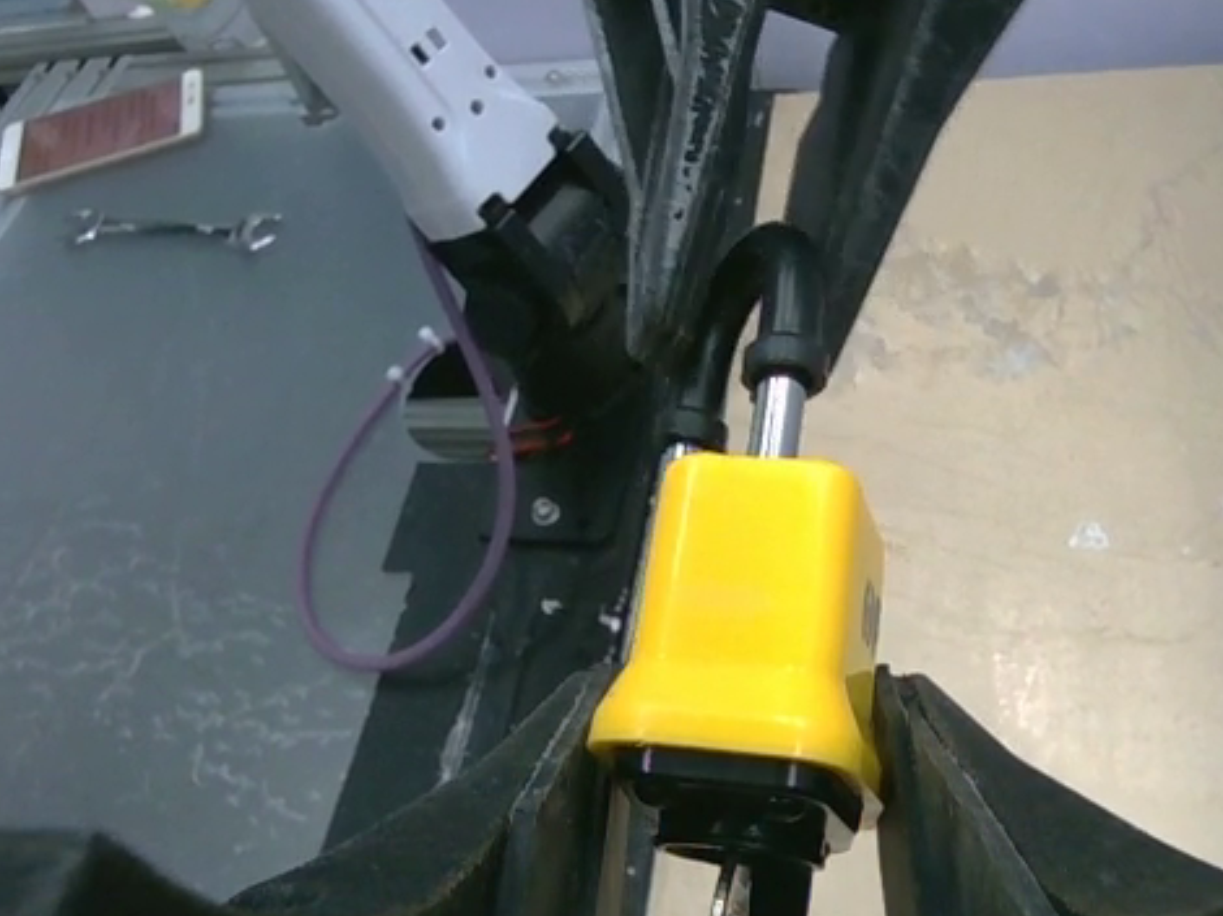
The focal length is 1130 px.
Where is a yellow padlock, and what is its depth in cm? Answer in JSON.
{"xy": [745, 680], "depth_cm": 11.3}
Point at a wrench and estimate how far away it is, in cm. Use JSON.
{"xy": [240, 232], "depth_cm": 73.8}
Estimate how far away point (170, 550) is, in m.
0.591
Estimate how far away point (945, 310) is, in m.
0.610
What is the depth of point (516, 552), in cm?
55.8
